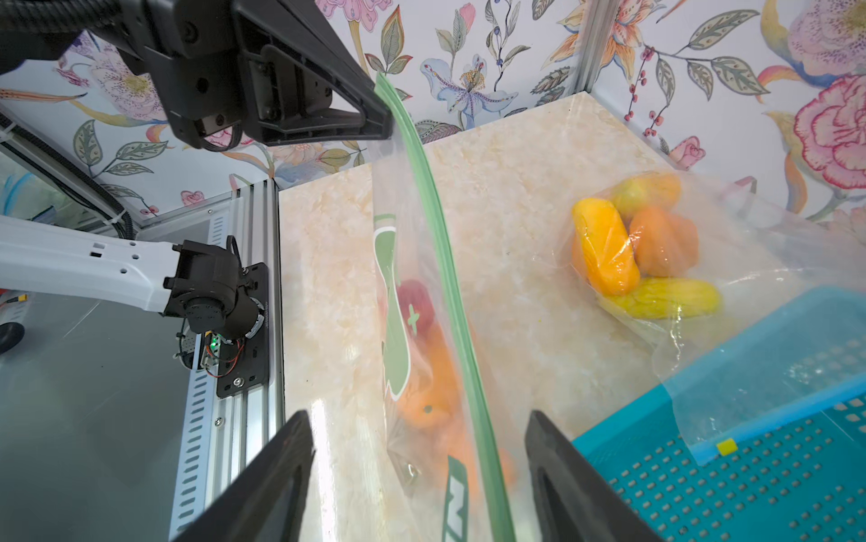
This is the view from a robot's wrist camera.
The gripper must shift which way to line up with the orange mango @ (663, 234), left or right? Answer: right
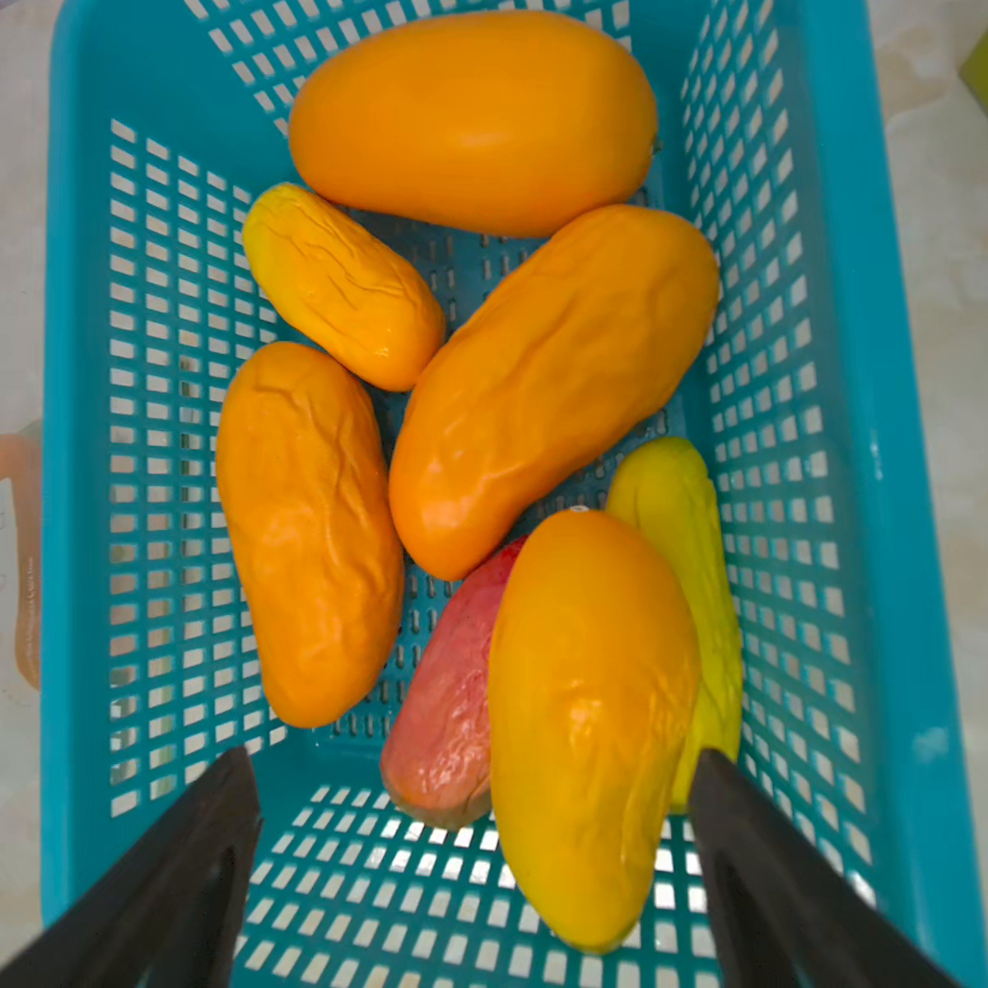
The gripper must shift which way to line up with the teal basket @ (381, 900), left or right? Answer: left
